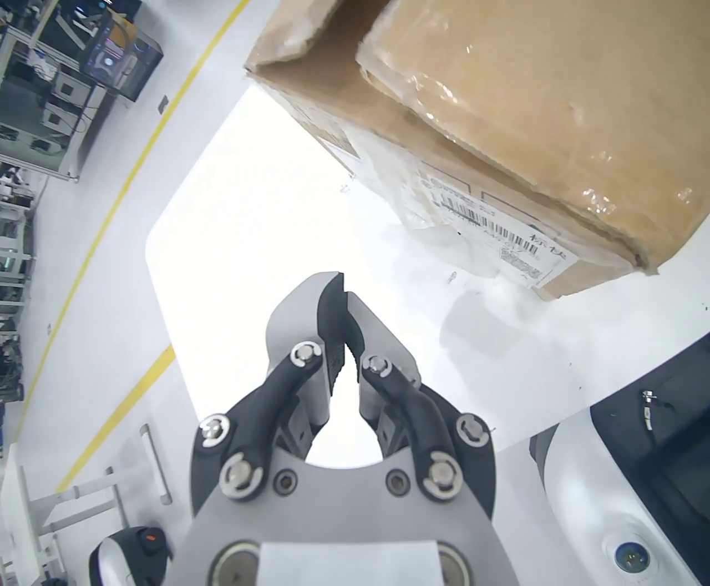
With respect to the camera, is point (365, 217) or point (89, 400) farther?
point (89, 400)

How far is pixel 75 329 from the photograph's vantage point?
220.8 centimetres

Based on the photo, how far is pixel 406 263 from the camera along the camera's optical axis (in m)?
0.277

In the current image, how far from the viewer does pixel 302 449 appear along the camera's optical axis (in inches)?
3.50

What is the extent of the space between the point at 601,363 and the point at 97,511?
267.0 cm

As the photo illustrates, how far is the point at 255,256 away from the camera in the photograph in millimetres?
382

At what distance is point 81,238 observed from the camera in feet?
7.622

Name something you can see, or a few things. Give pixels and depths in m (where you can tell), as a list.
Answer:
- box (527,111)
- bare desk (250,195): 0.397 m

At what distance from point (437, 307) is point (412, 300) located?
2.6cm

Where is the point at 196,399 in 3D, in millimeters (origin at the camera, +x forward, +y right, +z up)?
(424, -244, -171)

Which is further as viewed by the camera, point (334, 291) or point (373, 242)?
point (373, 242)

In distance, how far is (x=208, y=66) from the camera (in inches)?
62.47

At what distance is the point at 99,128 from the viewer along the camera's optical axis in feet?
7.942

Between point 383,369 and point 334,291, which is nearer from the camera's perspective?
point 383,369

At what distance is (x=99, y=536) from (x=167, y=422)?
1.440 meters

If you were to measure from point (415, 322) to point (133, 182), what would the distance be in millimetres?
2486

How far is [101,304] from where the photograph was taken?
1982 millimetres

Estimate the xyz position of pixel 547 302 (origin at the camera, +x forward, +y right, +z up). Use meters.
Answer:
(0.217, 0.169, -0.006)
